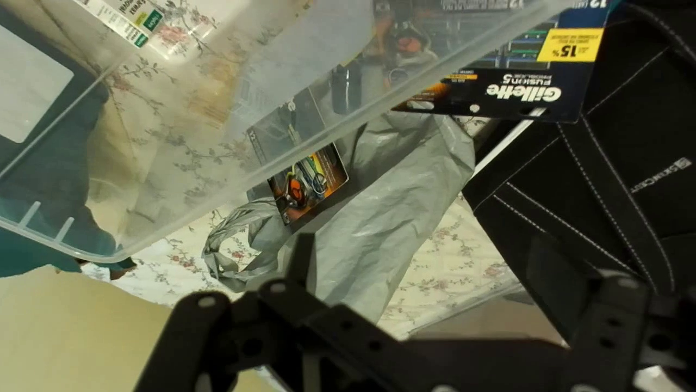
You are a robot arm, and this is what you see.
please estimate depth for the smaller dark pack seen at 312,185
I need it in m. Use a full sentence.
In this image, the depth of the smaller dark pack seen at 312,185 is roughly 0.461 m.

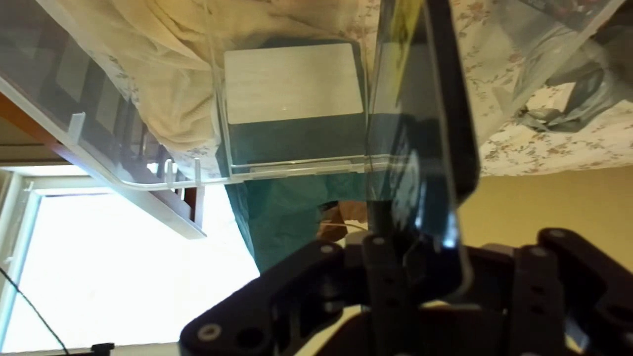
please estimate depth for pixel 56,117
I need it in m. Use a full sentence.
In this image, the depth of pixel 56,117 is roughly 0.504 m.

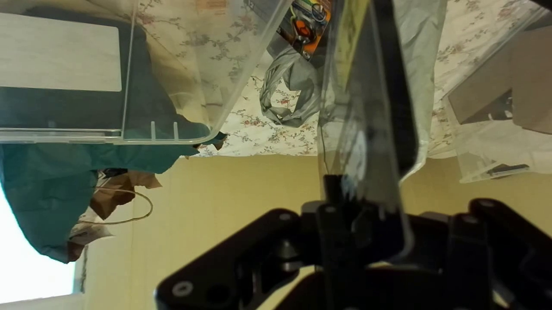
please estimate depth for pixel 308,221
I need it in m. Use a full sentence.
In this image, the depth of pixel 308,221 is roughly 0.125 m.

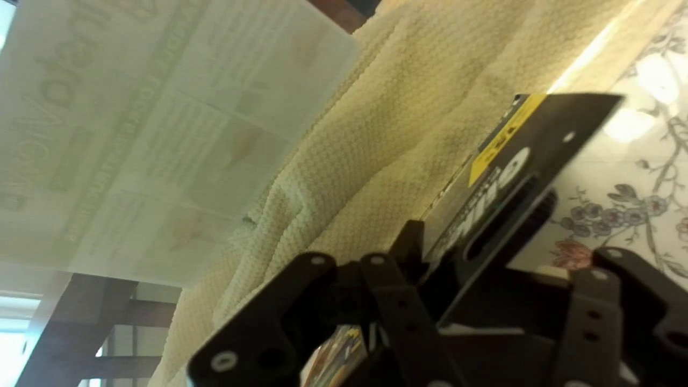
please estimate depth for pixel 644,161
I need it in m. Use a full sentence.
In this image, the depth of pixel 644,161 is roughly 0.175 m.

